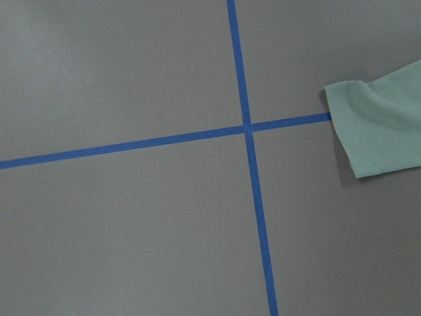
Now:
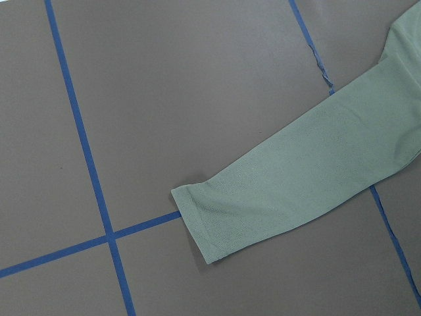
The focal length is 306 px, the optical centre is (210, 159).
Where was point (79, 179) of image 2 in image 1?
[222, 60]
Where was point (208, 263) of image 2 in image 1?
[356, 176]
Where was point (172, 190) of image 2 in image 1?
[326, 87]
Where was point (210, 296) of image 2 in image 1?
[351, 214]
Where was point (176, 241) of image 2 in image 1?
[321, 146]
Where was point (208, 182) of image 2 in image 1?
[372, 84]
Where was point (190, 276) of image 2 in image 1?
[331, 187]
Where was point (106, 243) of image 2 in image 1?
[243, 134]
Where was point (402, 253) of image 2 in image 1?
out of view
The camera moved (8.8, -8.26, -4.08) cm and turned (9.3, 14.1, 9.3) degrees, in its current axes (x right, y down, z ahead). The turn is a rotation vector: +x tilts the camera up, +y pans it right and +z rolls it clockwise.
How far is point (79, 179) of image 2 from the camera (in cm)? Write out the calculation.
Match in image 1: (222, 60)
Lens distortion: small
Without the rotation = (222, 60) rotated by (-9.3, -14.1, -9.3) degrees = (135, 116)
Disparity in y = 116 - 179 = -63 px
Pixels from centre = 116 - 159 = -43 px
Depth = (focal length · move down - pixels from centre · move ahead) / disparity = (306 · (-8.26) - (-43) · (-4.08)) / (-63) = (-2527.56 - 175.44) / (-63) = -2703 / (-63) = 42.9 cm
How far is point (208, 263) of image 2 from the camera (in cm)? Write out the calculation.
Match in image 1: (356, 176)
Lens distortion: small
Without the rotation = (356, 176) rotated by (-9.3, -14.1, -9.3) degrees = (278, 207)
Disparity in x = 278 - 208 = 70 px
Pixels from centre = 278 - 210 = 68 px
Depth = (focal length · move right - pixels from centre · move ahead) / disparity = (306 · 8.8 - 68 · (-4.08)) / 70 = (2692.8 - (-277.44)) / 70 = 2970.24 / 70 = 42.4 cm
